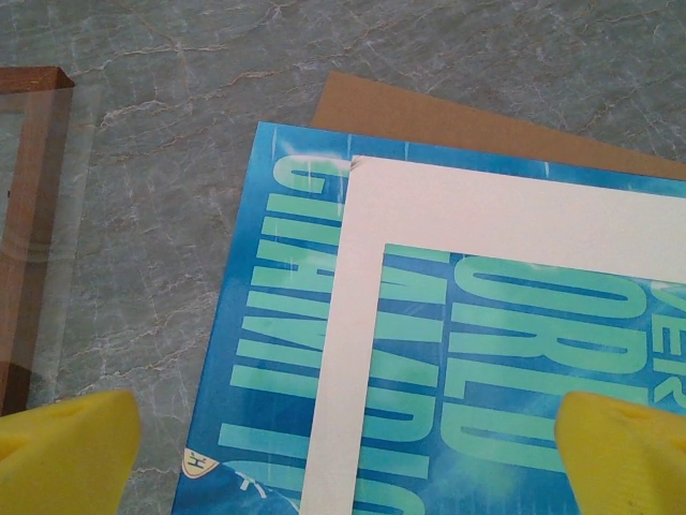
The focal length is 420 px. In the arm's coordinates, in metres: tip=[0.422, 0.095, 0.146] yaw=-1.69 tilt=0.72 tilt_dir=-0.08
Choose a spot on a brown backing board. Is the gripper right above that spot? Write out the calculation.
Brown backing board: at (429, 113)
Where the gripper would land: (356, 387)
Offset right in the picture ≈ 0.046 m
Offset up in the picture ≈ 0.158 m
Picture right, in the arm's axes = (cos(yaw), sin(yaw)) = (cos(-1.69), sin(-1.69)) = (-0.119, -0.993)
Picture up, in the arm's axes = (-sin(yaw), cos(yaw)) = (0.993, -0.119)
Move = offset right * picture right + offset up * picture up = 0.046 * (-0.119, -0.993) + 0.158 * (0.993, -0.119) = (0.151, -0.064) m
Target = tip + move = (0.422, 0.095) + (0.151, -0.064) = (0.573, 0.031) m
Distance to move = sqrt(0.151^2 + (-0.064)^2) = 0.164 m
Lined up (within 0.02 m)? 0.164 >= 0.02, so no
